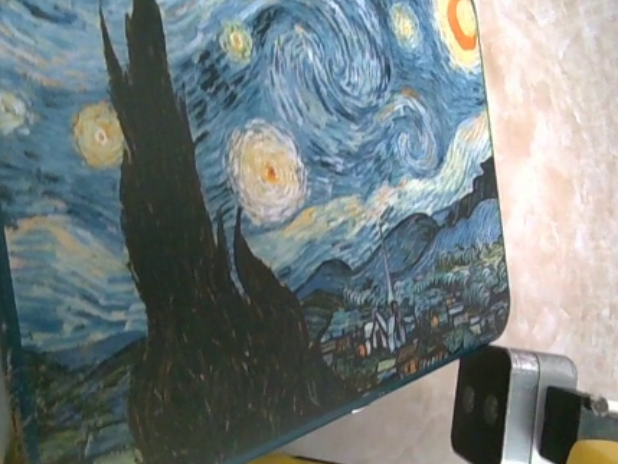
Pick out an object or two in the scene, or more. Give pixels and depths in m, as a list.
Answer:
- tin box (258, 167): 0.127 m

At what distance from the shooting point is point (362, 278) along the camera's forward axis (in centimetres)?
14.8

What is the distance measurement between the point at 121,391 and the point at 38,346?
0.67 inches

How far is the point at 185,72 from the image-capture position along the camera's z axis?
0.114 metres

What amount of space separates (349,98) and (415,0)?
50 mm

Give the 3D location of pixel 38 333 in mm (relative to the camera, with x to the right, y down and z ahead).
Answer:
(-44, 16, 89)

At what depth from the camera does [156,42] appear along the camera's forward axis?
0.109 metres

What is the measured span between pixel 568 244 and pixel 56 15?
0.440 metres

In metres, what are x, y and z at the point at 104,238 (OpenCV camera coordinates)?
(-0.036, 0.001, 0.099)

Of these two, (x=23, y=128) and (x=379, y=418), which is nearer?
(x=23, y=128)

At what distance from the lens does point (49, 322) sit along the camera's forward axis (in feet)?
0.297

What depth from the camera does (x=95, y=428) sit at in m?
0.093

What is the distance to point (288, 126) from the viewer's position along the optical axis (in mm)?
134

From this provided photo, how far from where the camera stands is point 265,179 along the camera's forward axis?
0.420 ft

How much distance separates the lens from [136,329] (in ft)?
0.333

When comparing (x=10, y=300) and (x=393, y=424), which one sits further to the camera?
(x=393, y=424)

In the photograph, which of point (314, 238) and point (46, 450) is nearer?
point (46, 450)

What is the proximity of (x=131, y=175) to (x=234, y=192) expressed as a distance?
0.024 m
